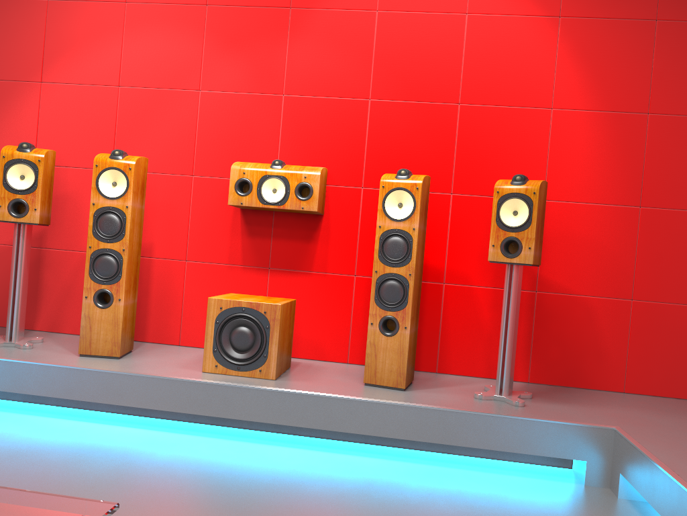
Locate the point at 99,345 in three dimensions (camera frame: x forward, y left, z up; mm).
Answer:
(2973, 1219, -434)

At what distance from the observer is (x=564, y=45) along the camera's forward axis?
10.6 ft

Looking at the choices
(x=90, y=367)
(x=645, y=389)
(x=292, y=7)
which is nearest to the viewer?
(x=90, y=367)

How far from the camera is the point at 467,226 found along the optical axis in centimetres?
329

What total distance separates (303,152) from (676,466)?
7.69 feet

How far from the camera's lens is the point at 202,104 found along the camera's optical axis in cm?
348

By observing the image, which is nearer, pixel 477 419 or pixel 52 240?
pixel 477 419

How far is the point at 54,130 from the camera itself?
3.59 metres

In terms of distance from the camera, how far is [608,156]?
126 inches

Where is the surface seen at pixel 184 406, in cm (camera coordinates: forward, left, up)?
(267, 71, -66)

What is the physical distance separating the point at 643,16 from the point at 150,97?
110 inches

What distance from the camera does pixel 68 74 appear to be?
11.8 feet

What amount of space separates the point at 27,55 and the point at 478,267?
9.76ft

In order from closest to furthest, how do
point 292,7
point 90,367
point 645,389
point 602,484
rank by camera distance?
point 602,484 → point 90,367 → point 645,389 → point 292,7

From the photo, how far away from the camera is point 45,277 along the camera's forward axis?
360 cm

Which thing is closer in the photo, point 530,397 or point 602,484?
point 602,484

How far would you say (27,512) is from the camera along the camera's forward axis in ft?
1.26

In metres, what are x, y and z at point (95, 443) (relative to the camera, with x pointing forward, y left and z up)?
(2.48, 1.03, -0.77)

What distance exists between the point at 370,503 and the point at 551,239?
1.82 meters

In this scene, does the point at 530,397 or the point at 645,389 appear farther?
the point at 645,389

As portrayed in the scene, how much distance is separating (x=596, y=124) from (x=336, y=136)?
1.41 meters

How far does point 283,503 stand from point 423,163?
198 centimetres

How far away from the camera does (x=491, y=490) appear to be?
2.32m
